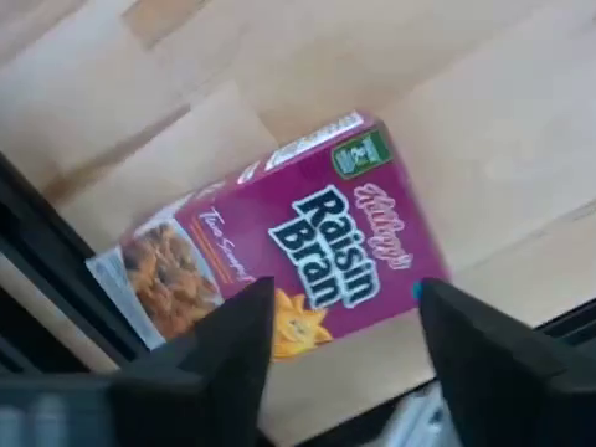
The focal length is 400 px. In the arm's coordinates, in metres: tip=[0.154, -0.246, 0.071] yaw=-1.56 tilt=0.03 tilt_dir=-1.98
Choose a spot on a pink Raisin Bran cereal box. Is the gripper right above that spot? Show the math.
Pink Raisin Bran cereal box: pixel (277, 253)
Spot straight below the gripper: (341, 236)
Error right in the picture ≈ -0.024 m
Error up in the picture ≈ -0.007 m
Picture right, in the arm's axes = (cos(yaw), sin(yaw)) = (cos(-1.56), sin(-1.56)) = (0.011, -1.000)
Picture up, in the arm's axes = (-sin(yaw), cos(yaw)) = (1.000, 0.011)
Move = error right × picture right + error up × picture up = -0.024 × (0.011, -1.000) + (-0.007) × (1.000, 0.011) = (-0.007, 0.024) m
Target = tip + move = (0.154, -0.246) + (-0.007, 0.024) = (0.147, -0.222) m
Distance to move = √((-0.007)² + 0.024²) = 0.025 m
Lined up (within 0.02 m)? 0.025 ≥ 0.02, so no
